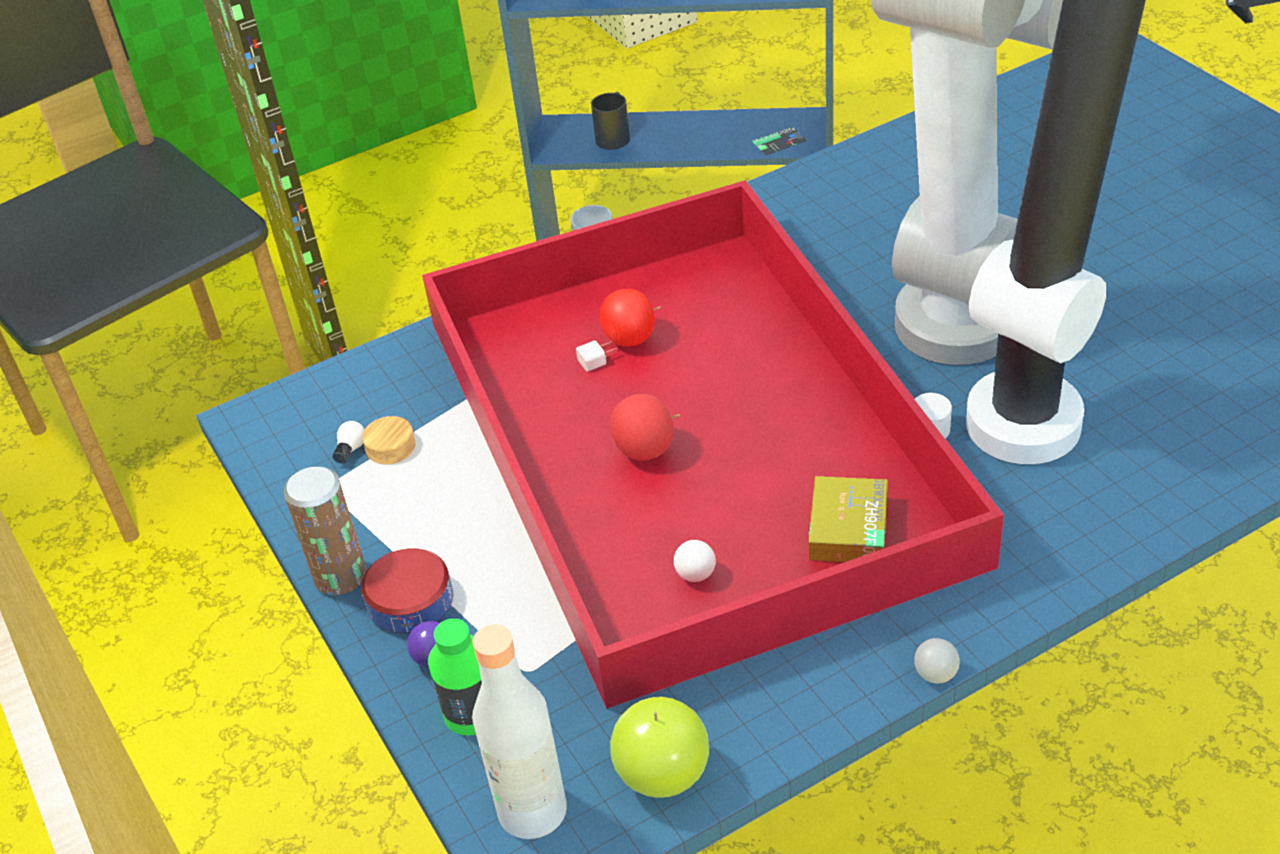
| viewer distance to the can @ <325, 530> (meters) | 1.50 |
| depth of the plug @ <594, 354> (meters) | 1.77 |
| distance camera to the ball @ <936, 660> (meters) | 1.41 |
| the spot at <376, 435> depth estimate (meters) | 1.70 |
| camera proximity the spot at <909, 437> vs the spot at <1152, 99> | spot at <909, 437> |
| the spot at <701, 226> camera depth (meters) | 1.90 |
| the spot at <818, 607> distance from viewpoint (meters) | 1.46 |
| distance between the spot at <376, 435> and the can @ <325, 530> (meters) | 0.22 |
